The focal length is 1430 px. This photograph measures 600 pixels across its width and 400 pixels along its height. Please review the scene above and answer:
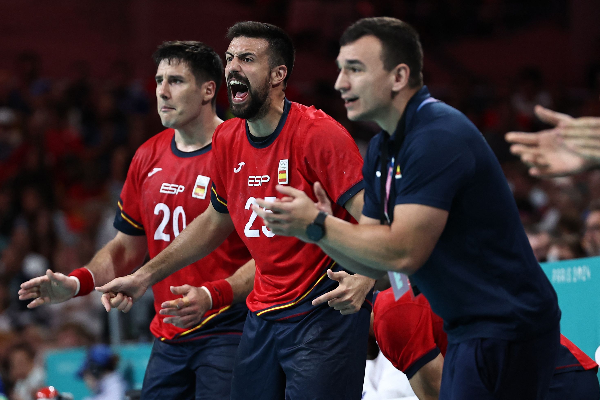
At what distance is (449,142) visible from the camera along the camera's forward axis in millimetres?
5531

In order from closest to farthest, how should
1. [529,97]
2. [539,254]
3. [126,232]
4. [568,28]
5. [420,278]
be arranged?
[420,278] → [126,232] → [539,254] → [529,97] → [568,28]

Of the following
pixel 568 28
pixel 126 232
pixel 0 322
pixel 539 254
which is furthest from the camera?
pixel 568 28

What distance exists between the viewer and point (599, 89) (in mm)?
26641

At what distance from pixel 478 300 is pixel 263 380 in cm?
228

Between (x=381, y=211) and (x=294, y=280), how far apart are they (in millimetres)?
1732

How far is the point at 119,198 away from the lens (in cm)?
1022

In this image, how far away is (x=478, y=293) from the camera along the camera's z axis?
577 centimetres

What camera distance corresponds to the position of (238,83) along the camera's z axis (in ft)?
26.7

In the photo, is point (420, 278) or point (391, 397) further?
point (391, 397)

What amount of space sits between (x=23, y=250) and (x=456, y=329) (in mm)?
14058

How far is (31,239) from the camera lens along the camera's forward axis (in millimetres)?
19812

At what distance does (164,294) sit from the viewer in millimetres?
9539

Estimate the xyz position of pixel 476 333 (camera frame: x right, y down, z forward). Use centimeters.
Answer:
(72, 54, 584)

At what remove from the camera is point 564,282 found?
35.6 ft

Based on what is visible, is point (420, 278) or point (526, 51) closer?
point (420, 278)

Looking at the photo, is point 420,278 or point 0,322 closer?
point 420,278

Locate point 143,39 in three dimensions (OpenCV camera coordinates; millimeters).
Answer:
(-3085, -3155, 28203)

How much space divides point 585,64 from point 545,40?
166cm

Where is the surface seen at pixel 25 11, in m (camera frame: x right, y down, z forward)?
(-5.25, -3.60, 27.33)

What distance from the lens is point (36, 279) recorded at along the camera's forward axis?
326 inches

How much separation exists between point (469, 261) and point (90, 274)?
13.2ft

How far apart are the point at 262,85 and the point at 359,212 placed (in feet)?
3.89
